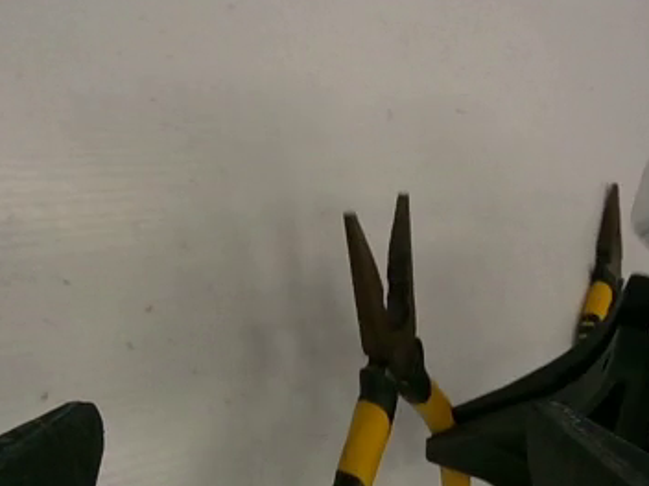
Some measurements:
Prompt: Quick one: lateral offset from the jaws to the pliers at [395, 370]?
Response: right by 2.6 centimeters

Prompt: Teleop check — nudging the hand 3 centimeters forward, would it still be short of the pliers at [395, 370]?
Response: yep

